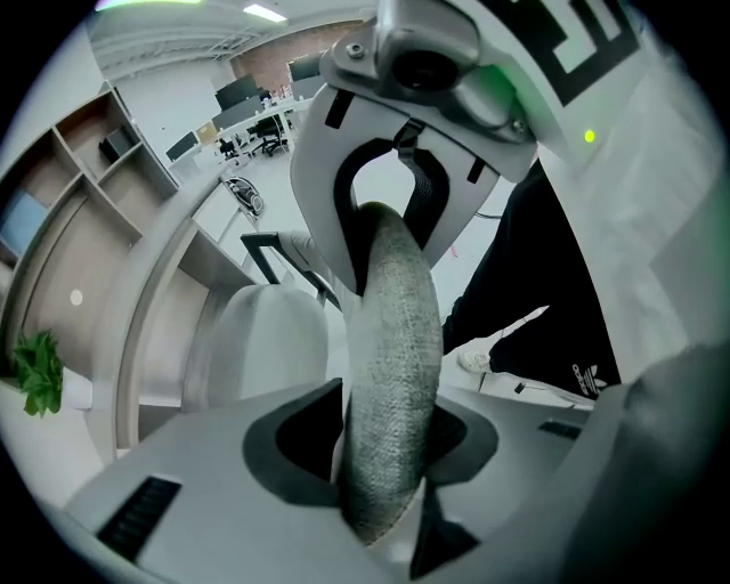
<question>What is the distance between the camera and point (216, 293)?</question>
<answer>Roughly 69.2 cm.</answer>
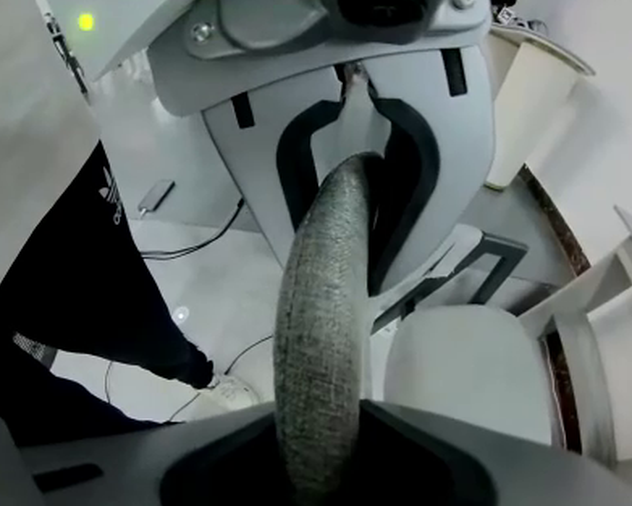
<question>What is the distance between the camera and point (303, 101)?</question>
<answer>Roughly 7.5 cm.</answer>
